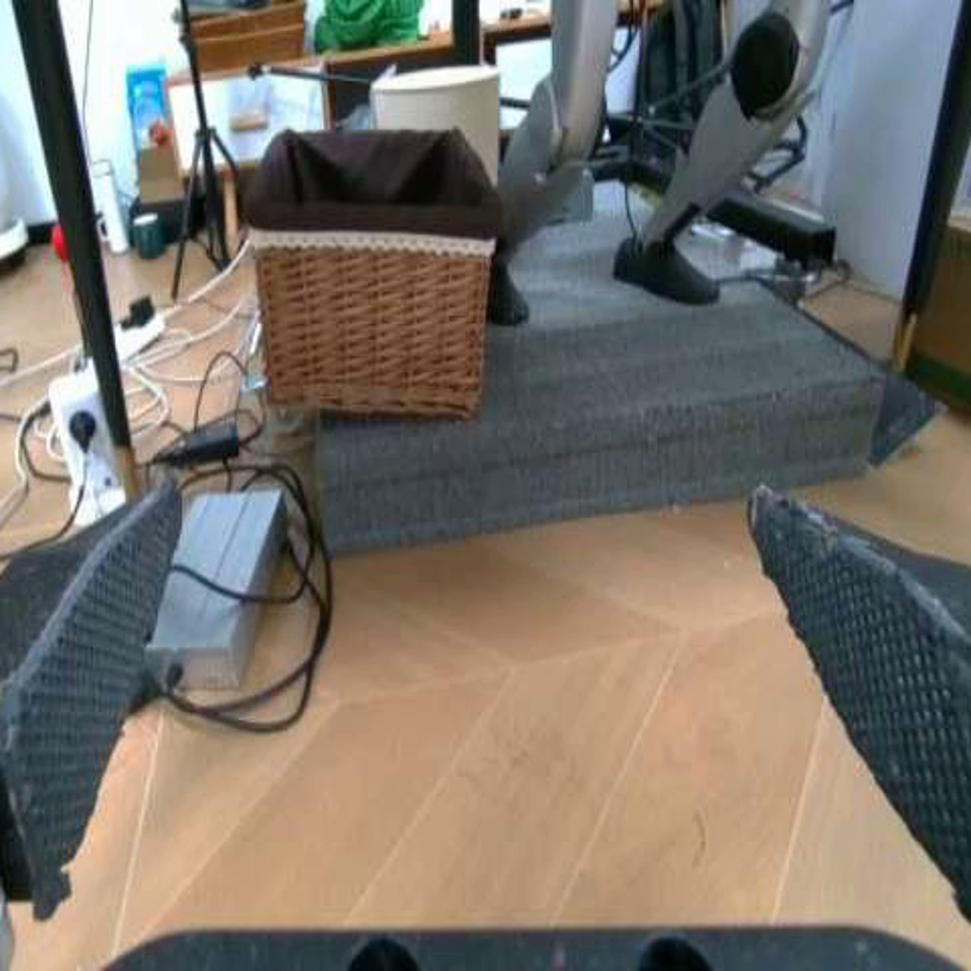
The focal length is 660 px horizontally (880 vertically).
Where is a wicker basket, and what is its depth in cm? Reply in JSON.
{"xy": [371, 314], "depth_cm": 83.6}
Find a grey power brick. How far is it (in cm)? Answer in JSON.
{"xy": [231, 537], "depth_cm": 86.3}
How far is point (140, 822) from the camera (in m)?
0.634
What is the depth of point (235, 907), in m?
0.567
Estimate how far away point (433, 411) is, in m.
0.891
